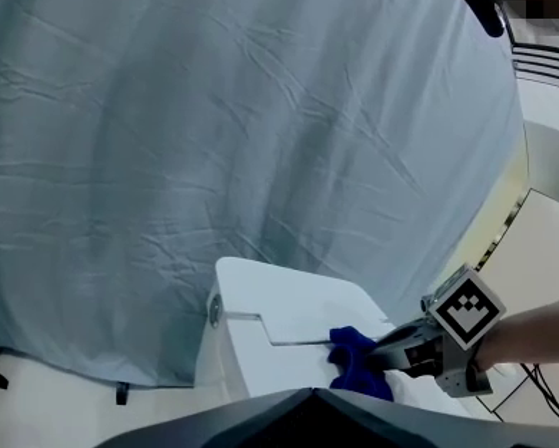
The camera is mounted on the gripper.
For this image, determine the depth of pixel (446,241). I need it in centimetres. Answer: It's about 90.7 centimetres away.
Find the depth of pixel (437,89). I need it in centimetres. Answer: 51.1 centimetres, roughly.
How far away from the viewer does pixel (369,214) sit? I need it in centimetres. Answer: Roughly 59.6 centimetres.
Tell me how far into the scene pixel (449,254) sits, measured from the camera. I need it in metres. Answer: Pixel (449,254) sits about 0.990 metres away.
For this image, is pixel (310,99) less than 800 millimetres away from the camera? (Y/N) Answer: Y
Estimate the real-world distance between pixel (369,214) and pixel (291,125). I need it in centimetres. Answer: About 32.7 centimetres.
